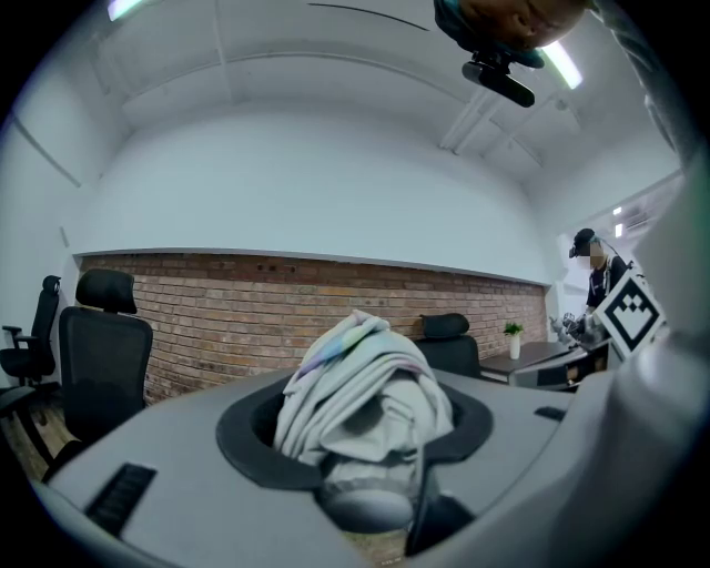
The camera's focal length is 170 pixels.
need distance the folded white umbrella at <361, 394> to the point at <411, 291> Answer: 43.0 inches.
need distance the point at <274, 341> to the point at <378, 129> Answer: 75.1 inches.
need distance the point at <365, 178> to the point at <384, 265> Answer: 24.5 inches.
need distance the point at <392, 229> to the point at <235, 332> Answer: 43.2 inches.
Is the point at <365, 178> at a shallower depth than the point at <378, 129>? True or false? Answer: True.
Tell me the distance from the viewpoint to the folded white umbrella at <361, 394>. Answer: 2.7 inches.
